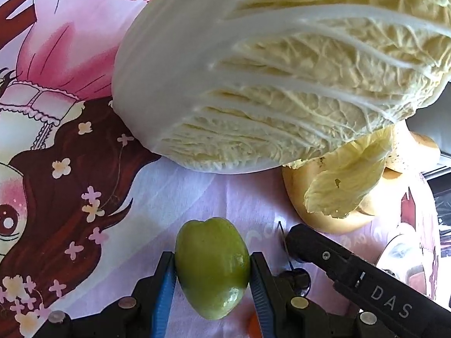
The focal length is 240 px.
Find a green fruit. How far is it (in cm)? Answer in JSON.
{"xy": [212, 259], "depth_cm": 10.3}
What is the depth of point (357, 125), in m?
0.06
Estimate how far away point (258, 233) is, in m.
0.16
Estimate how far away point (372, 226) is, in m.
0.23
